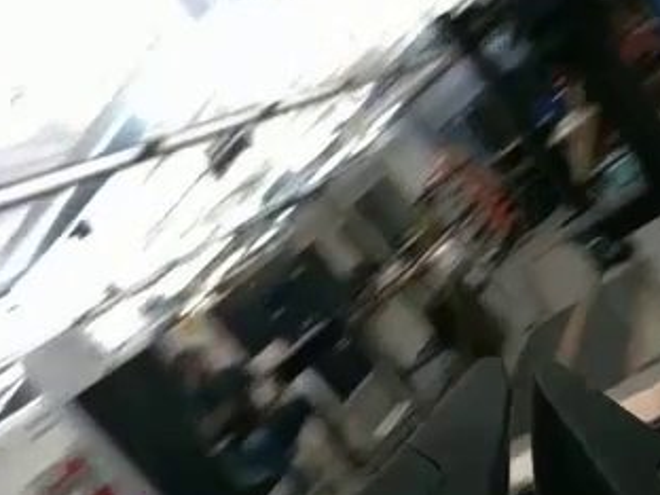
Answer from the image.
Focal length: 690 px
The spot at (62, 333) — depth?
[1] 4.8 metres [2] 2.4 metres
[1] 4.8 metres
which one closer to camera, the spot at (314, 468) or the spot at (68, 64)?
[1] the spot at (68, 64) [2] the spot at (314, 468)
[1] the spot at (68, 64)
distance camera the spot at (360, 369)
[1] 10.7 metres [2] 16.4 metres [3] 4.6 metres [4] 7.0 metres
[3] 4.6 metres
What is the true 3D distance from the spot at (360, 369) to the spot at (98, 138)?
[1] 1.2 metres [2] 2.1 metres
[2] 2.1 metres
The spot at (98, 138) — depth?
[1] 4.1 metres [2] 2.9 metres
[1] 4.1 metres
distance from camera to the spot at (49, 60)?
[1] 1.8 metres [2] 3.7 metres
[2] 3.7 metres
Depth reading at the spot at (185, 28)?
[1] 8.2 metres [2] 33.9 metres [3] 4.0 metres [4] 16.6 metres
[3] 4.0 metres
